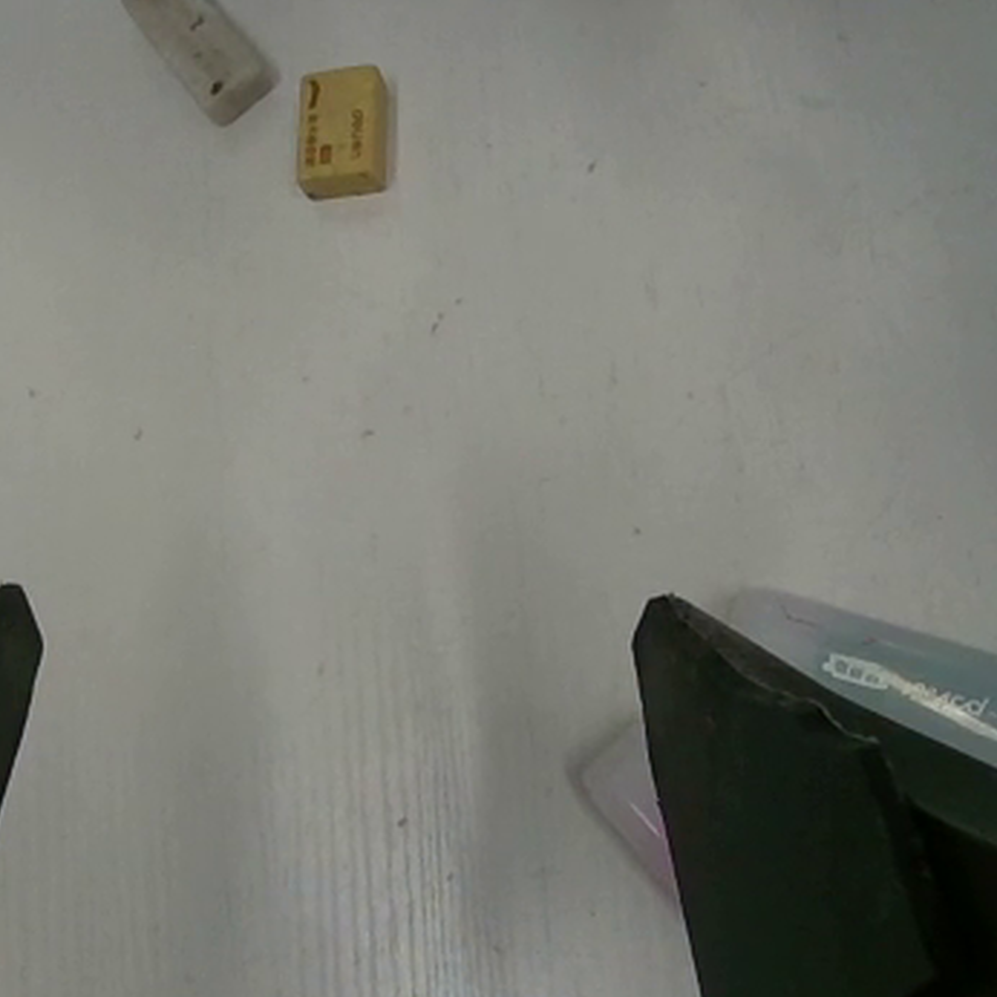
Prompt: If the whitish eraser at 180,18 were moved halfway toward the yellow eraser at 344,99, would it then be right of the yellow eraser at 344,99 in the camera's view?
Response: no

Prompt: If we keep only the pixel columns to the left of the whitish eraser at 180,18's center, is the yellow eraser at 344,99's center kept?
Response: no

